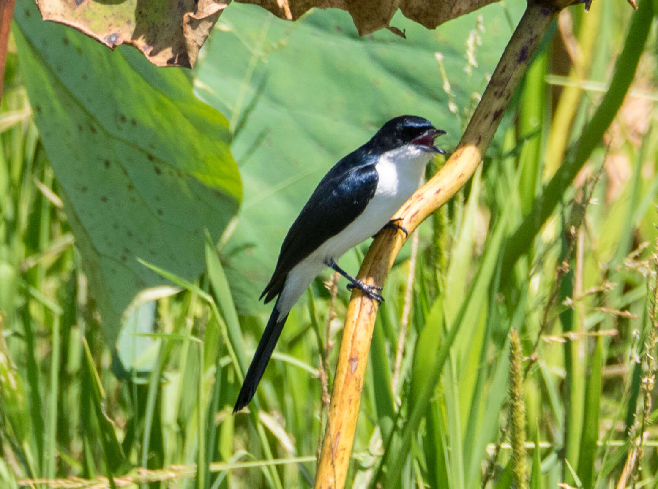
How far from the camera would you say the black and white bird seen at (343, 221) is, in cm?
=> 51.4 centimeters.
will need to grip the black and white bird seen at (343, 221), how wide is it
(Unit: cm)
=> 5.4 centimeters.
